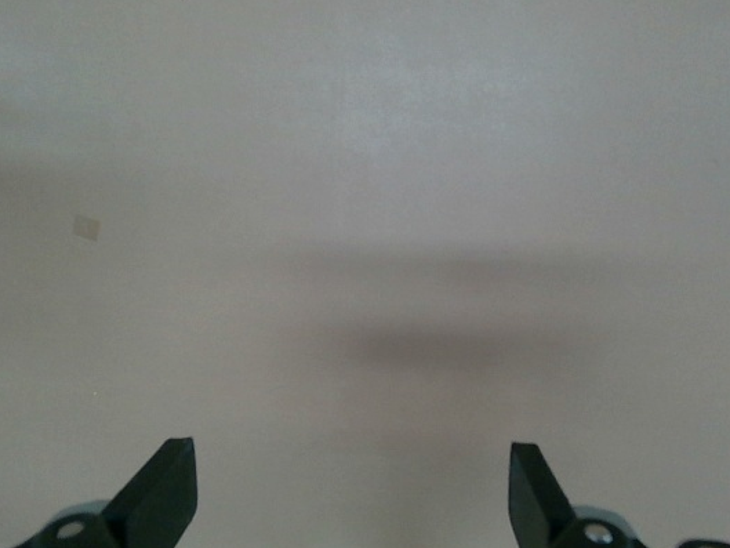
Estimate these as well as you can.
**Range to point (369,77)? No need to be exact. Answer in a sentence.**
The depth is 526 mm.

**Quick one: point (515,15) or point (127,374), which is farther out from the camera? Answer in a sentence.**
Point (127,374) is further.

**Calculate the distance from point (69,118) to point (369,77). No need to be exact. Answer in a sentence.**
It's about 322 mm.

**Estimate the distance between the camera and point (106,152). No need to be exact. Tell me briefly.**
Somewhere near 577 mm.

